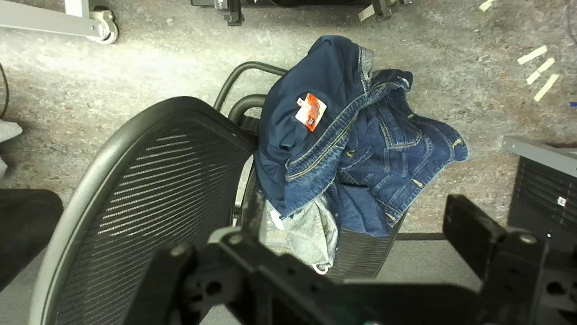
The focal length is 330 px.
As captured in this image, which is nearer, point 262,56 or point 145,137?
point 145,137

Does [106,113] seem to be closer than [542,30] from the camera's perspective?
No

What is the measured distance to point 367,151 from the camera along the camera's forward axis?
2.334 ft

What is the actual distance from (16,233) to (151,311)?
57.34 inches

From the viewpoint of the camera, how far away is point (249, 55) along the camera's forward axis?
4.053 feet

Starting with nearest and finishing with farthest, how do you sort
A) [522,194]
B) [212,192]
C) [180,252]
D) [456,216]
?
[180,252]
[456,216]
[212,192]
[522,194]

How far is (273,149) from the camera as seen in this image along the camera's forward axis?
1.768 feet

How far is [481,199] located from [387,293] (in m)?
1.372

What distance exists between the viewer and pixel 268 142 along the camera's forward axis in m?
0.532

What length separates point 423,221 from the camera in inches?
52.67

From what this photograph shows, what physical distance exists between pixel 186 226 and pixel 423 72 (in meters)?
0.978

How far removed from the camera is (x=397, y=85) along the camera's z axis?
59.6cm

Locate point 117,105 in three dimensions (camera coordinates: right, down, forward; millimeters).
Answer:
(-673, -228, 1296)

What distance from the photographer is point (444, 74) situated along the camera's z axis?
115.2 cm

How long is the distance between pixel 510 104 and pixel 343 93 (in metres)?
0.965

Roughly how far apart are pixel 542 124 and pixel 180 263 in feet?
4.791

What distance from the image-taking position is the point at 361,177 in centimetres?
79.9

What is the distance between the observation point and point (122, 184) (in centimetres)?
33.9

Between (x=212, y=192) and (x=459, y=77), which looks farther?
(x=459, y=77)

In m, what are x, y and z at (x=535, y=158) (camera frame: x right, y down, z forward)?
(0.809, -0.018, 1.089)

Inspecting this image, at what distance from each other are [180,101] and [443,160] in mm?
583

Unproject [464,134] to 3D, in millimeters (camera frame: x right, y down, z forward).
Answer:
(636, -105, 1202)

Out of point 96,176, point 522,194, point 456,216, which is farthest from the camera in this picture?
point 522,194
